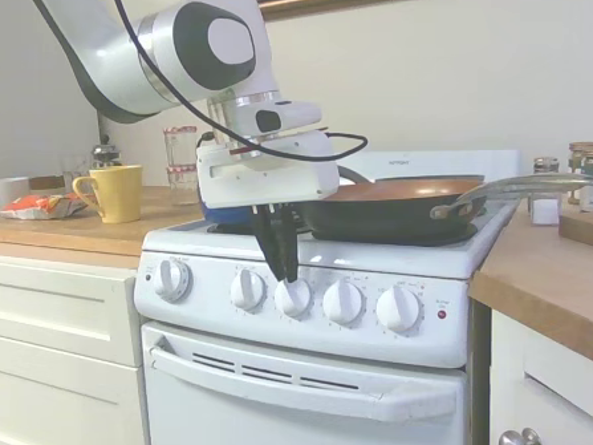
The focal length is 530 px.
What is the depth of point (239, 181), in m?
0.628
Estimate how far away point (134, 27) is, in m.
0.510
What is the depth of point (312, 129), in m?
0.573
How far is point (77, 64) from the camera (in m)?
0.531
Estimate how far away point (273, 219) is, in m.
0.619
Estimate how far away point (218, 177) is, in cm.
65.0
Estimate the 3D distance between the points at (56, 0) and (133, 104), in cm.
11.5
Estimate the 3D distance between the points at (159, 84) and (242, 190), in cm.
17.3
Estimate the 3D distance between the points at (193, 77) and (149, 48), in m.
0.049
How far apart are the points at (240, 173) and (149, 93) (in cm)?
15.1
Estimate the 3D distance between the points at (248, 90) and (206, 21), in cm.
10.2
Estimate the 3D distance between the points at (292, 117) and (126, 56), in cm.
17.2
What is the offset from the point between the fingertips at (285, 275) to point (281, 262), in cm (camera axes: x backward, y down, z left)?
1.7, -1.9, 0.4
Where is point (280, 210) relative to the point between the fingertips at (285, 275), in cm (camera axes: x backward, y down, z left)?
3.6, -8.1, 0.5
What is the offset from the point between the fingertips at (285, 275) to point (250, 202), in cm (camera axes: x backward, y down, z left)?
1.8, -9.0, 4.2
